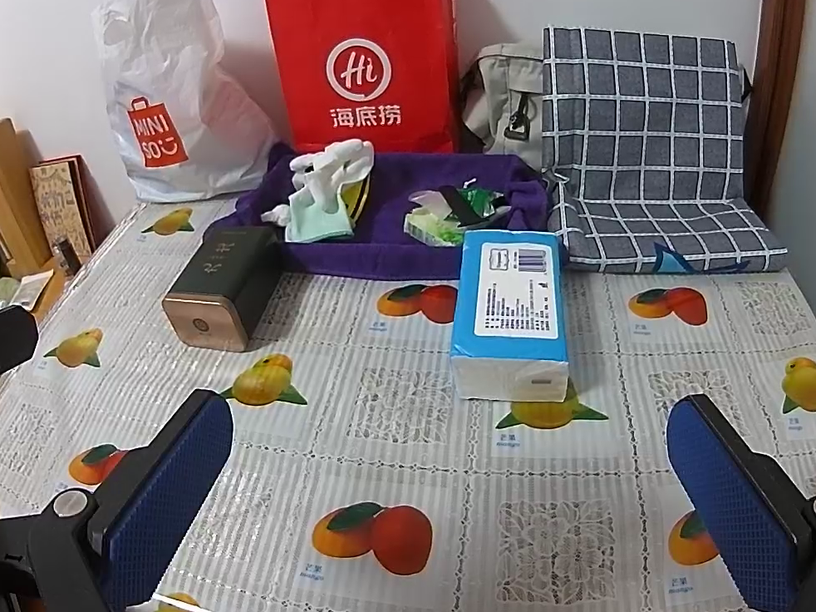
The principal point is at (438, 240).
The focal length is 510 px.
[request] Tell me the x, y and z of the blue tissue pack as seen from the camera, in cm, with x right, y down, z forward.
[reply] (4.2, 7.2, 37.8)
